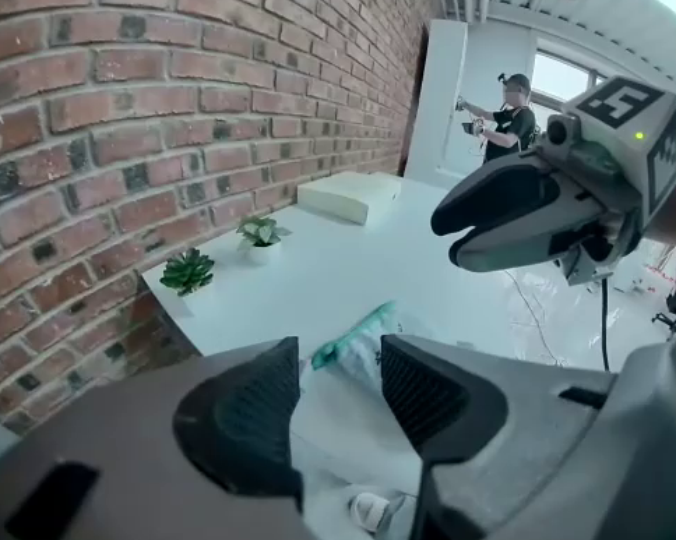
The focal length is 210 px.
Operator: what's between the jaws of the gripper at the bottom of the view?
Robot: a teal and white crumpled item
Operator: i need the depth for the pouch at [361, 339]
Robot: 10.5 inches
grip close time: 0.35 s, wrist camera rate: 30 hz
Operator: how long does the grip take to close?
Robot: the grip takes 0.35 s to close.
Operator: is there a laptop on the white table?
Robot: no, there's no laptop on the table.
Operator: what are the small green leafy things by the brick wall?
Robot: small potted plants
